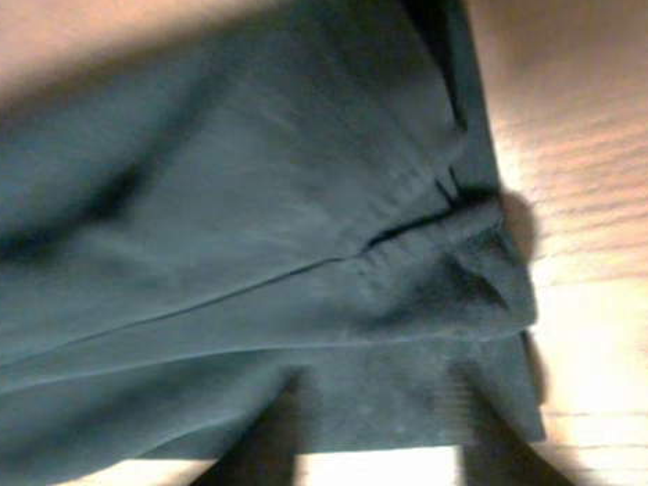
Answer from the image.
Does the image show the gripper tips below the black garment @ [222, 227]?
yes
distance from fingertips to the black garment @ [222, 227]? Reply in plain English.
roughly 91 mm
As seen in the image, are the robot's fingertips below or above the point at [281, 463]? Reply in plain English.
The robot's fingertips appear above the point at [281, 463] in the image.
